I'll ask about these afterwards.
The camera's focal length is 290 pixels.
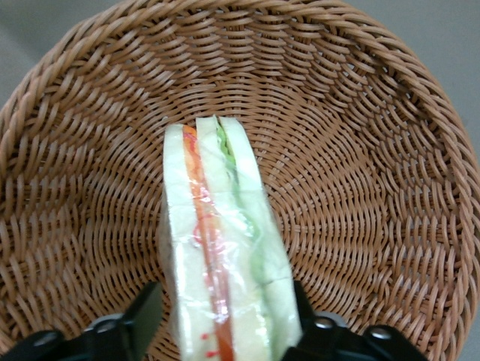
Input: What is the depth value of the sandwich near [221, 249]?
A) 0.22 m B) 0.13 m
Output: B
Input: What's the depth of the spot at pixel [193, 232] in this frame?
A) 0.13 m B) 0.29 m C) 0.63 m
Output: A
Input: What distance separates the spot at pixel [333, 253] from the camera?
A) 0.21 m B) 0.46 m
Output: A
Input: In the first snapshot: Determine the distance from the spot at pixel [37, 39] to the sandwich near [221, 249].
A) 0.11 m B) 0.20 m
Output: B
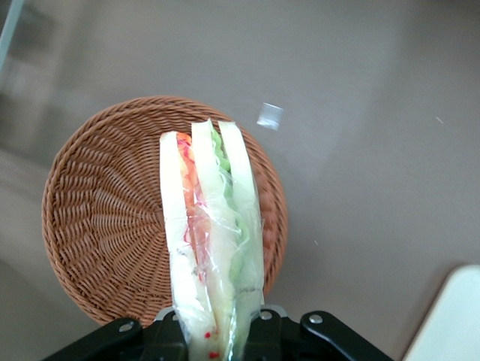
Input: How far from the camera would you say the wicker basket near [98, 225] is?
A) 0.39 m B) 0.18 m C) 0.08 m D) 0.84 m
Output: A
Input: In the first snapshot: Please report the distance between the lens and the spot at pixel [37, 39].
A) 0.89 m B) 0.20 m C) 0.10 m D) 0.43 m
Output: B
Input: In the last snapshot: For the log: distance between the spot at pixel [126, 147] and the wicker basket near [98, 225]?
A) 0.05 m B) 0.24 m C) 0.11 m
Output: C
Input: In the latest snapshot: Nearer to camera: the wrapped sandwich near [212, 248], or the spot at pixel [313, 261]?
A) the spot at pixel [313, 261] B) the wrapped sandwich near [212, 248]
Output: B
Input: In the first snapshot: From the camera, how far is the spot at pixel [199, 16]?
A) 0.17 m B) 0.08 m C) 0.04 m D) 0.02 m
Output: A
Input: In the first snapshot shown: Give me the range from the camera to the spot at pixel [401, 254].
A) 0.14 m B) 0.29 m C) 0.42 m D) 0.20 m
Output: D
